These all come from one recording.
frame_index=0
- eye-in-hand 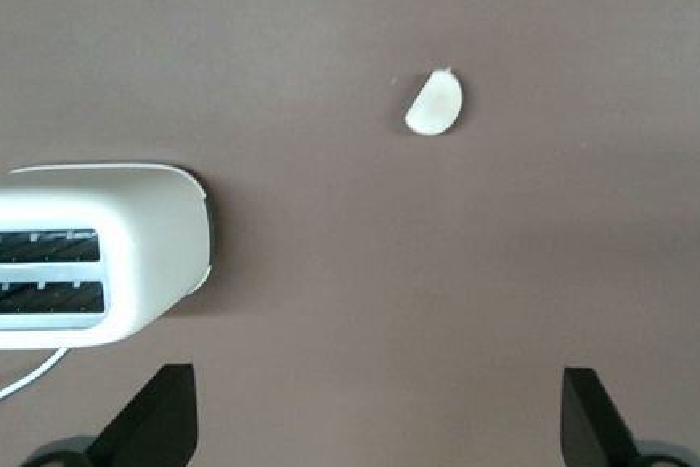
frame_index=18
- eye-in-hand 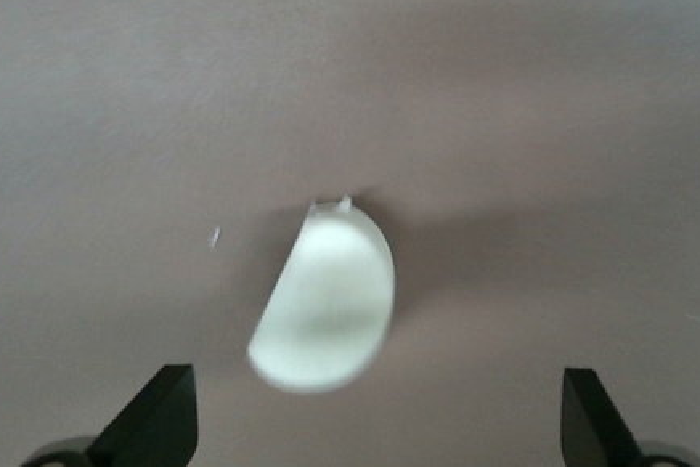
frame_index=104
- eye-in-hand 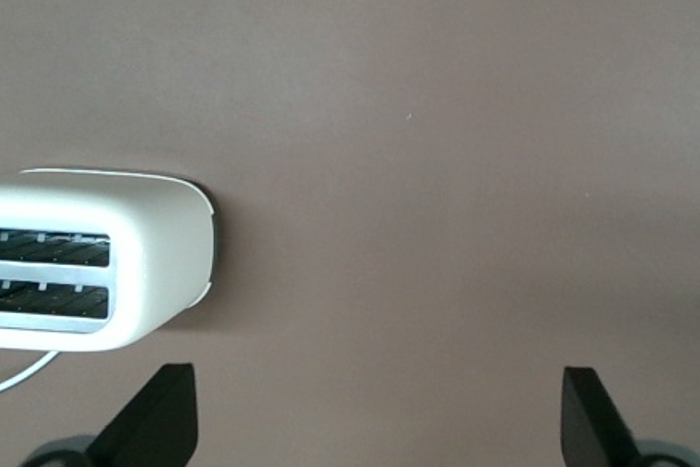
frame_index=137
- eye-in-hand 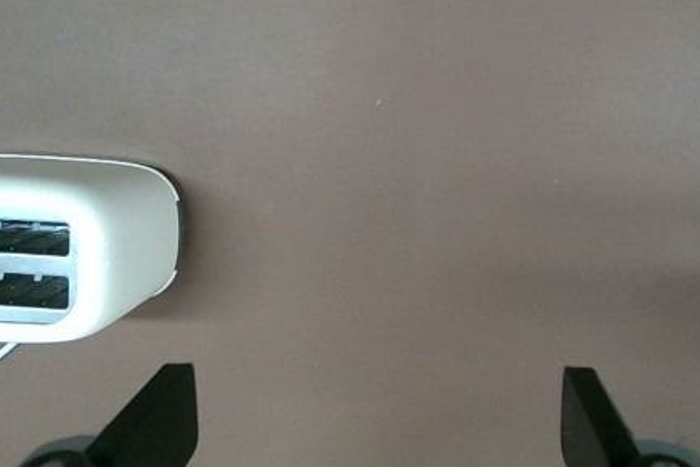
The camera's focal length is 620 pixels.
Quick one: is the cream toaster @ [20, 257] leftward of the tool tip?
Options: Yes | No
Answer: Yes
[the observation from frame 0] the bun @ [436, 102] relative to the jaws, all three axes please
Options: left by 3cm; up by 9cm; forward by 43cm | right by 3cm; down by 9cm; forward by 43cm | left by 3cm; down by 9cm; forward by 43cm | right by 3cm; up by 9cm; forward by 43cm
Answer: right by 3cm; up by 9cm; forward by 43cm
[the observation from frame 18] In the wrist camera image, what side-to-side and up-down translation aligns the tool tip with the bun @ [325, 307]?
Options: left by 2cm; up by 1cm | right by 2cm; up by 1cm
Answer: left by 2cm; up by 1cm
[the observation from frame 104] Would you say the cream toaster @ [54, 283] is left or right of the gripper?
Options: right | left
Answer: left
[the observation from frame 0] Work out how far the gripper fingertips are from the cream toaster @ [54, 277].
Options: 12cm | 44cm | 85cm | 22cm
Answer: 44cm
